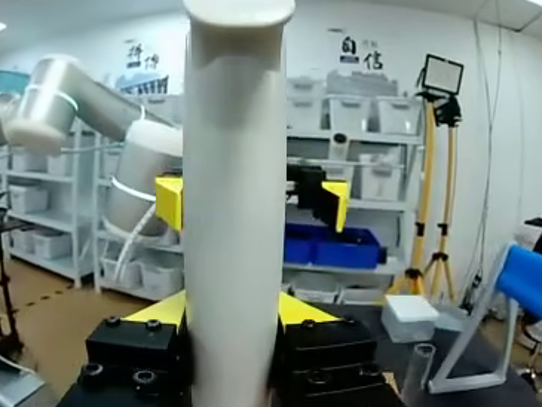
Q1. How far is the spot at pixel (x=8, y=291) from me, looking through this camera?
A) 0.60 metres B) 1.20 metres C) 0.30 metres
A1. B

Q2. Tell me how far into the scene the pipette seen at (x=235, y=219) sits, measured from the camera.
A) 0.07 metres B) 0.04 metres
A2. A

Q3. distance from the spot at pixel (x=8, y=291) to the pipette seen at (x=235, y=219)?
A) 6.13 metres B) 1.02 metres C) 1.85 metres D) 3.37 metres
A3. C

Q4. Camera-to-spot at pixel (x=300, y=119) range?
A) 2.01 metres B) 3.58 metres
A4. A

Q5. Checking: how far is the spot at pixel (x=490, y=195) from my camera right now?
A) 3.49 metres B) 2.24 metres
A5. B

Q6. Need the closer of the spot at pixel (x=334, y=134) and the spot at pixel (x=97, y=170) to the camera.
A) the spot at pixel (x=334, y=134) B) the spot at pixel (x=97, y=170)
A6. A

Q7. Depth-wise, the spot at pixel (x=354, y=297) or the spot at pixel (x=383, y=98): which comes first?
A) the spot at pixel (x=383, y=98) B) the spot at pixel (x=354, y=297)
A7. A

